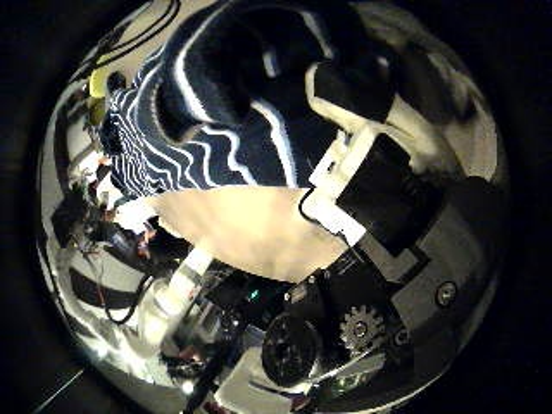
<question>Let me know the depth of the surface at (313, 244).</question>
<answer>I'd estimate 14.3 centimeters.</answer>
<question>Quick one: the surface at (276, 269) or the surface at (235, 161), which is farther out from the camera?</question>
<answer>The surface at (276, 269).</answer>
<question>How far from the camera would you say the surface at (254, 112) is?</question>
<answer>7.6 centimeters or so.</answer>
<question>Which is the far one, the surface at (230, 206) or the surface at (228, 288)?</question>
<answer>The surface at (228, 288) is the farther one.</answer>
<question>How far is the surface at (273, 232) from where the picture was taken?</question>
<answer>About 15.7 centimeters.</answer>
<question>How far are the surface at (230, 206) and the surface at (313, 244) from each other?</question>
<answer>Best guess: 11.0 centimeters.</answer>
